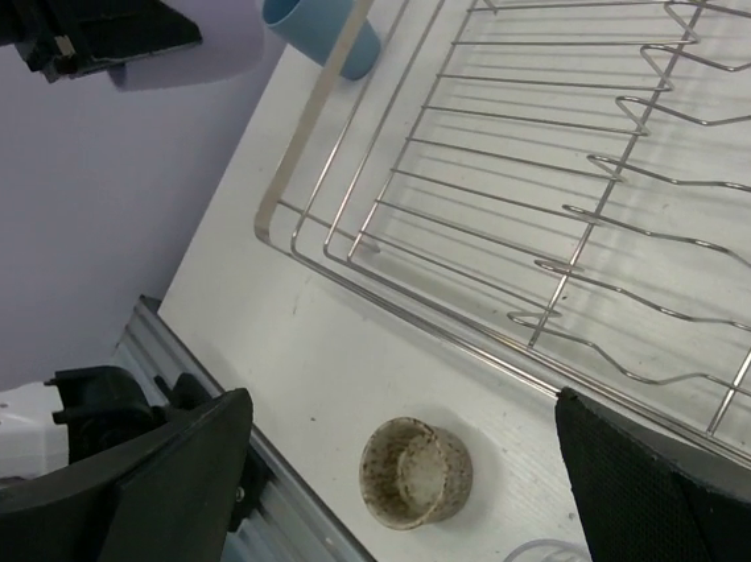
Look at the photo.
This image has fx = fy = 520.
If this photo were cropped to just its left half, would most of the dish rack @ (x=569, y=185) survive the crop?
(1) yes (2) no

2

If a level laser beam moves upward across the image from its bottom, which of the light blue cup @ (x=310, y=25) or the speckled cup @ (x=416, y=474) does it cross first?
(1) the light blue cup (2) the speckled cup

2

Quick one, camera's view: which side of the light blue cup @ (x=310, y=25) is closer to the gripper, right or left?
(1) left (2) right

2

